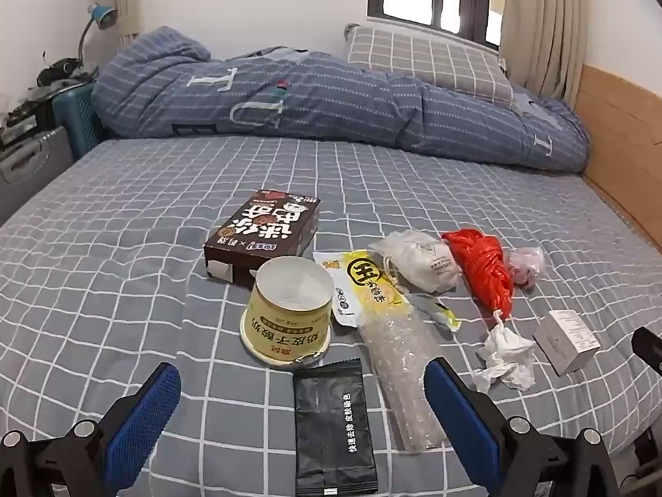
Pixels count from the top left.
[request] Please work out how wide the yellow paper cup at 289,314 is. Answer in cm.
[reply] Maybe 7.0 centimeters.
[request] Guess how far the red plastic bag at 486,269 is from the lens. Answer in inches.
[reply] Estimated at 12.4 inches.
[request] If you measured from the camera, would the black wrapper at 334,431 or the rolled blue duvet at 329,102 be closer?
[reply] The black wrapper is closer to the camera.
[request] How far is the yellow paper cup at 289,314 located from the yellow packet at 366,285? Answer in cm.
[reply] I get 14.3 centimeters.
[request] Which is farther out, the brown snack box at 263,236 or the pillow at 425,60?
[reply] The pillow is further.
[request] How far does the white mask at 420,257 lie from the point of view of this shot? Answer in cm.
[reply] Somewhere near 32.6 centimeters.
